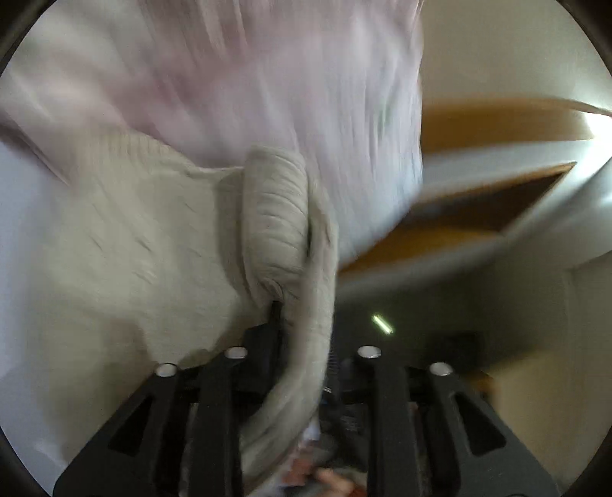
the spot at [315, 165] vs the spot at [381, 172] closest: the spot at [315, 165]
the spot at [364, 105] depth value: 199 mm
the spot at [382, 254] depth value: 1578 mm
the spot at [381, 172] to the spot at [315, 165] dist: 103 mm
depth reading for the spot at [391, 55]: 171 mm
the spot at [135, 122] distance from lens: 135 mm
measured depth of the spot at [356, 161]: 247 mm
